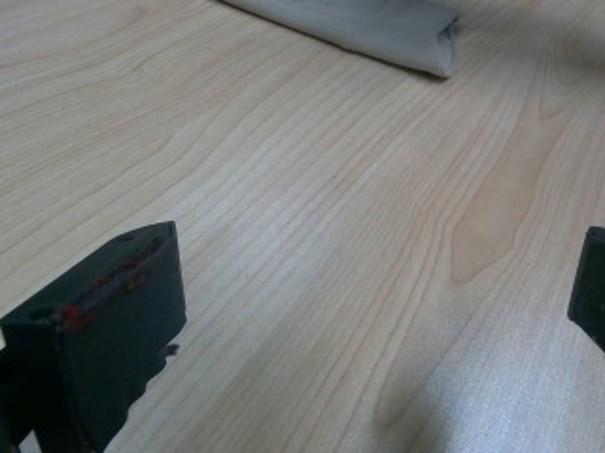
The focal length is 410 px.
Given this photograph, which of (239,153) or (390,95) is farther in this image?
(390,95)

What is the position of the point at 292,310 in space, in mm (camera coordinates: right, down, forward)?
(-3, 27, 134)

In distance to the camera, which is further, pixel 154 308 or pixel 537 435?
pixel 537 435

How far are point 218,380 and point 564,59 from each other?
28.5 cm

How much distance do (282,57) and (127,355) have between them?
0.194 m

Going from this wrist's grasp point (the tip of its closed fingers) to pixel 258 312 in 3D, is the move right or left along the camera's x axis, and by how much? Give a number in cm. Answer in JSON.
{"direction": "left", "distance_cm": 3.4}

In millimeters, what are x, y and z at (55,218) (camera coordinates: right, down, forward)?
(-85, -3, 150)

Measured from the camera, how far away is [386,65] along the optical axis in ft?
0.756

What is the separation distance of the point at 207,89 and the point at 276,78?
3.6 centimetres

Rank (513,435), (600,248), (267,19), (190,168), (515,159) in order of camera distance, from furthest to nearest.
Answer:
(267,19) > (515,159) > (190,168) > (513,435) > (600,248)

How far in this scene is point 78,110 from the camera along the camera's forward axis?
0.609 ft

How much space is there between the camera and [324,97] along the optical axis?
0.207 metres

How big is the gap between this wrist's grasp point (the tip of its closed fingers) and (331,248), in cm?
3.9

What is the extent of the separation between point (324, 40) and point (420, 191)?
12.4 cm

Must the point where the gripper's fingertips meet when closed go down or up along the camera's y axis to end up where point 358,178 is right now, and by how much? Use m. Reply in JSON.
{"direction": "up", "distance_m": 0.028}

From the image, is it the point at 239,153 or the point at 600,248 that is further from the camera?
the point at 239,153

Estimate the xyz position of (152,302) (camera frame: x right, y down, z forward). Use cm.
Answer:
(-2.7, 1.4, 7.6)

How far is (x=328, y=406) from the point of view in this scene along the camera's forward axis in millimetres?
116

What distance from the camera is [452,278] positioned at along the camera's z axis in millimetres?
145

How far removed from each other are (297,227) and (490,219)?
0.263 feet

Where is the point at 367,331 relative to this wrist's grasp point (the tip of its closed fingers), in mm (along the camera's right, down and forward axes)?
(1, 26, 19)

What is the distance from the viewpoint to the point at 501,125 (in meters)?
0.205

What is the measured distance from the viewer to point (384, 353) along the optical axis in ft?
0.414

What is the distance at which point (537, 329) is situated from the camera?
13.5 cm

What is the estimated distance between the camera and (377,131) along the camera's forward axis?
19.3 centimetres

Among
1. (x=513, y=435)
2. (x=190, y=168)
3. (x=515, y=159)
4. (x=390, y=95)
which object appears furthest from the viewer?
(x=390, y=95)

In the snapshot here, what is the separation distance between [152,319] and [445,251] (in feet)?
0.365
